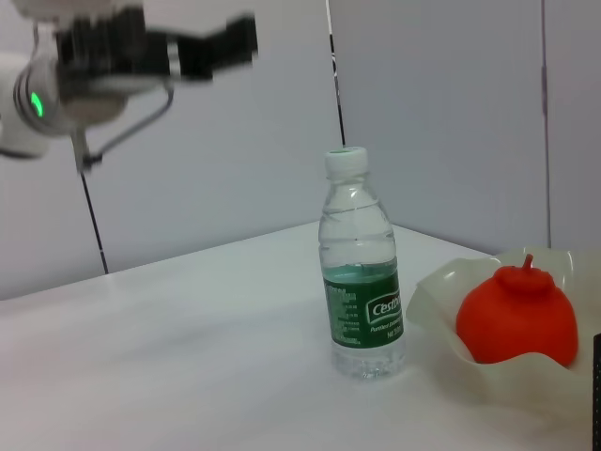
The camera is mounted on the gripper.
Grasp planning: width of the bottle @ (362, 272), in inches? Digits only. 2.3
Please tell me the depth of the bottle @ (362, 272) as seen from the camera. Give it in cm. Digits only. 42.1
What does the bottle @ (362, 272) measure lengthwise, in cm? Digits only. 17.8
